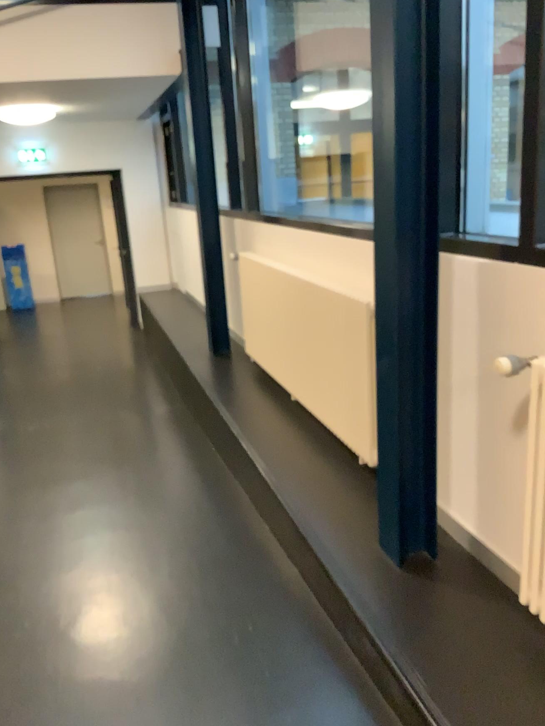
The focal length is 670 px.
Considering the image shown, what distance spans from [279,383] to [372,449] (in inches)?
67.8

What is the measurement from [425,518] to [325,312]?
1166 millimetres

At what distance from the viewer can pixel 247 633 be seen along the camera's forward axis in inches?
94.6

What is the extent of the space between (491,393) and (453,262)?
0.46 metres

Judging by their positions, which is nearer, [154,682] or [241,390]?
[154,682]

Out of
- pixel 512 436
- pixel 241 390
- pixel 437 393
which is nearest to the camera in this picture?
pixel 512 436

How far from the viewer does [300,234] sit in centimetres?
381

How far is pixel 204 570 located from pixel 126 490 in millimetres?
1167

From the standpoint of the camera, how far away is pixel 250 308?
4.68 m

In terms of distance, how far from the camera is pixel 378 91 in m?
2.01

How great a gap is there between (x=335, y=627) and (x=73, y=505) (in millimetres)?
1892

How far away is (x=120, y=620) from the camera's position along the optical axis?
2549mm

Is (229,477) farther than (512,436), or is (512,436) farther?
(229,477)

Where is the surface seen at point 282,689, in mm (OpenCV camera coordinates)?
(31, 1021, 2094)

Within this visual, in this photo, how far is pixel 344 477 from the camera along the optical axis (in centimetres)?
310

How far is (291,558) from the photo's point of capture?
114 inches

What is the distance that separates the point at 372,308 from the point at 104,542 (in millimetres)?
1818

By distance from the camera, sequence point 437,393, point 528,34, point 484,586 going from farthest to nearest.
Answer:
point 437,393 > point 484,586 > point 528,34

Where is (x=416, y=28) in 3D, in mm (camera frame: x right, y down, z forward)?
(419, -974, 1963)

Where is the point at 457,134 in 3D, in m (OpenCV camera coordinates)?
(0.67, -0.83, 2.44)

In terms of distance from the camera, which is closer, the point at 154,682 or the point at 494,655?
the point at 494,655

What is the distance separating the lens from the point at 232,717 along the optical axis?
1.99 metres

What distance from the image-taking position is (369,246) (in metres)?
2.83
